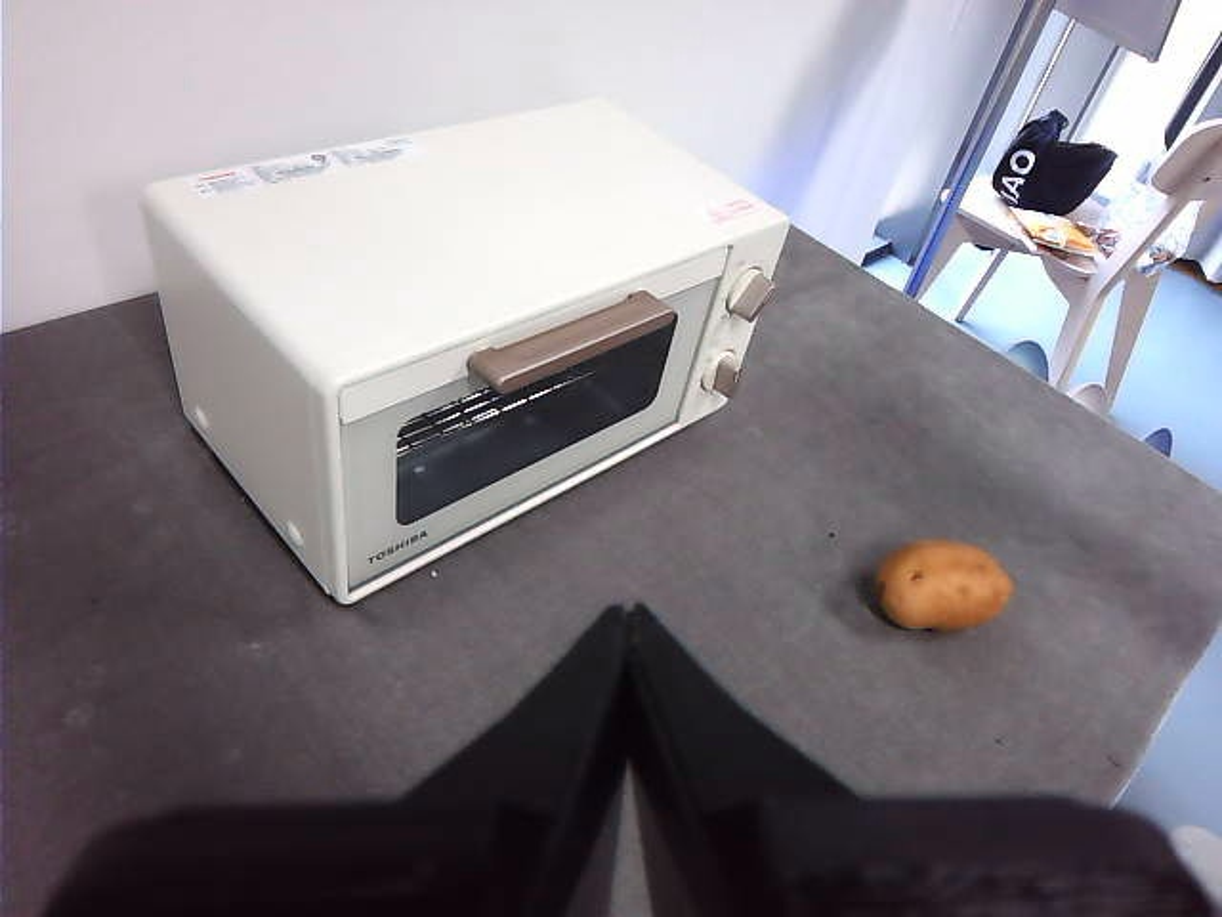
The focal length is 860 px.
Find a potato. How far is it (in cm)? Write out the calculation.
Location: (944, 585)
Endpoints: (875, 585), (1012, 585)
Size in pixels = 1012 − 875 = 137 px
True size ≈ 9.3 cm
Distance from the camera = focal length × true size ÷ size in pixels = 860 × 9.3 ÷ 137 = 58.4 cm
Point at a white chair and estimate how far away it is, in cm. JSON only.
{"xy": [1083, 312], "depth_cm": 181.1}
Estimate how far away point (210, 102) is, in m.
0.674
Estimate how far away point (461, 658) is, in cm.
54.4
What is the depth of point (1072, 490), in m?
0.775
